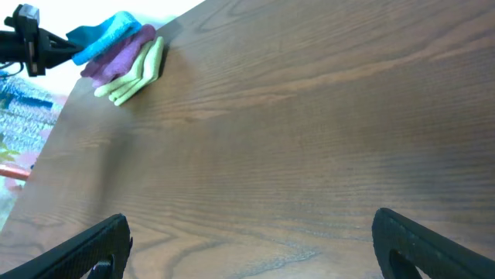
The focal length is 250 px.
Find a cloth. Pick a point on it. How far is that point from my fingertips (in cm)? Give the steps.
Where the fingertips would meet: at (244, 230), depth ~ 9.5 cm
Cloth: at (109, 67), depth ~ 55.6 cm
Ahead = object depth - fingertip depth = 55.6 - 9.5 = 46.1 cm
Right of the fingertips ~ -30.2 cm
Down from the fingertips ~ -19.4 cm
Straight-line distance = sqrt(ahead**2 + right**2 + down**2) = sqrt(46.1**2 + (-30.2)**2 + (-19.4)**2) = 58.4 cm
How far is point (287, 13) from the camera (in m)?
0.394
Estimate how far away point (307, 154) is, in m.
0.271
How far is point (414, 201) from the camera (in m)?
0.199
